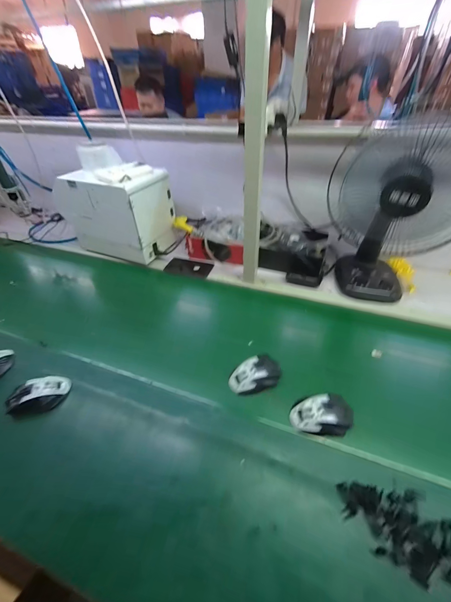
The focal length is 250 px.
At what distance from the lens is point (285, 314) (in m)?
0.84

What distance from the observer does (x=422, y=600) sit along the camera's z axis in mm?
326

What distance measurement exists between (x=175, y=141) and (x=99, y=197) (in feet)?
1.13

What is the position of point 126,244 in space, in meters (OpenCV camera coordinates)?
(-0.338, -0.193, 0.868)

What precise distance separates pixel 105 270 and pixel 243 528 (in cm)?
96.0

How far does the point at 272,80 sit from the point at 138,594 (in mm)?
2149

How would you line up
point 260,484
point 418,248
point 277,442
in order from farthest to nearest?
point 418,248
point 277,442
point 260,484

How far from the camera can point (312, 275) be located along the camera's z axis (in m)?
0.81

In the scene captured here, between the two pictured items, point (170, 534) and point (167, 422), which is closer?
point (170, 534)

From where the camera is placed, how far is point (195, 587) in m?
0.35

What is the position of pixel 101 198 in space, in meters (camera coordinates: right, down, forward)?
(-0.386, -0.318, 0.791)

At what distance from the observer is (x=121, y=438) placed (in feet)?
1.56

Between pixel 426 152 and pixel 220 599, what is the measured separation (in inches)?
35.66

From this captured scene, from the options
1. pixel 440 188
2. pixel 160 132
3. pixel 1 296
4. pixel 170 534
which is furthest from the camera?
pixel 1 296

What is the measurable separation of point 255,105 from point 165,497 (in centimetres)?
73.8

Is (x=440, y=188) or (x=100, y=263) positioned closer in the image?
(x=440, y=188)

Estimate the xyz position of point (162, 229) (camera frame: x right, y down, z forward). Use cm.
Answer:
(-22.8, -25.6, 91.5)

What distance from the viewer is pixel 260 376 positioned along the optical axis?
54.5cm

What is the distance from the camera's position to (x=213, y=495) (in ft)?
1.37

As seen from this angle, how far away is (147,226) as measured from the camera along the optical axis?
83.6 centimetres

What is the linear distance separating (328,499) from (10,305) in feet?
5.20

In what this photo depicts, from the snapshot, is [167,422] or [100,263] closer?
[167,422]

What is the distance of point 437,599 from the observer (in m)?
0.33
